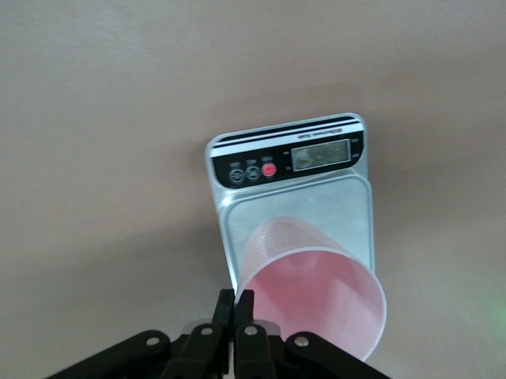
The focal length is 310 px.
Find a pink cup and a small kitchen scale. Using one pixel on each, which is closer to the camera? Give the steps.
Pink cup: at (311, 287), depth ≈ 23.0 cm
Small kitchen scale: at (301, 169), depth ≈ 27.2 cm
Compare the depths: 23.0 < 27.2
Answer: pink cup
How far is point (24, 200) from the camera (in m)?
0.26
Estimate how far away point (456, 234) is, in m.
0.36
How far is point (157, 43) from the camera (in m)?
0.24
